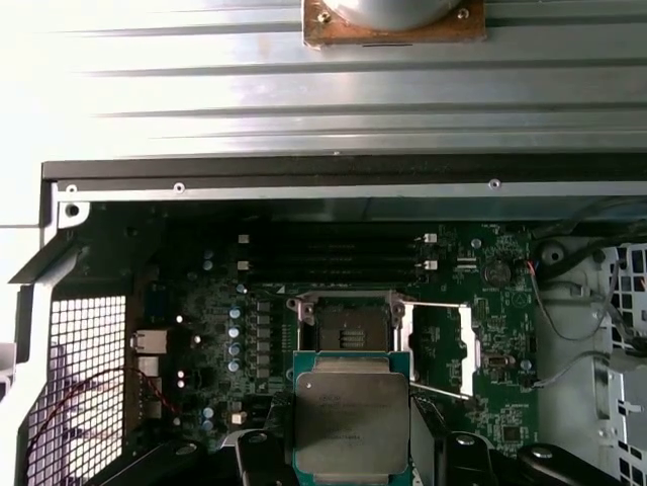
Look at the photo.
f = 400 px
Query: So which is further, pixel <341, 37> or pixel <15, 356>? Tell me briefly.
Result: Depth comparison of pixel <341, 37> and pixel <15, 356>: the farther is pixel <341, 37>.
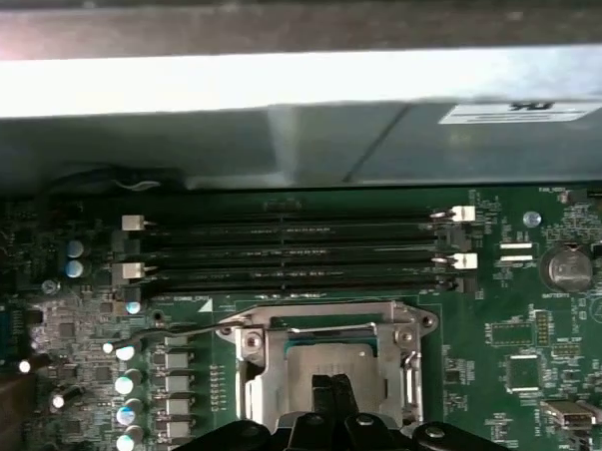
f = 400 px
Query: So which is further, pixel <501, 386> or pixel <427, 54>? Tell me briefly.
Result: Depth comparison of pixel <501, 386> and pixel <427, 54>: the farther is pixel <501, 386>.
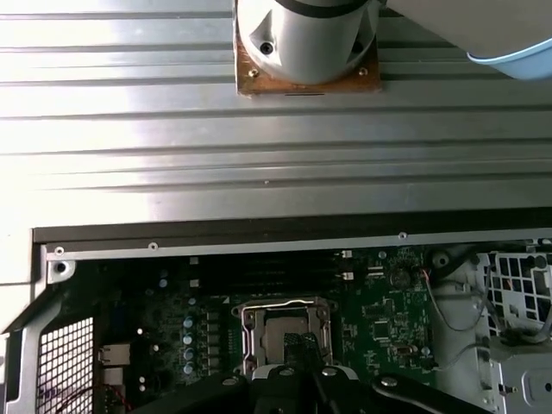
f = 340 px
Query: So which is further, pixel <331, 92> or pixel <231, 337>? Tell me briefly.
Result: Depth comparison of pixel <331, 92> and pixel <231, 337>: the farther is pixel <331, 92>.
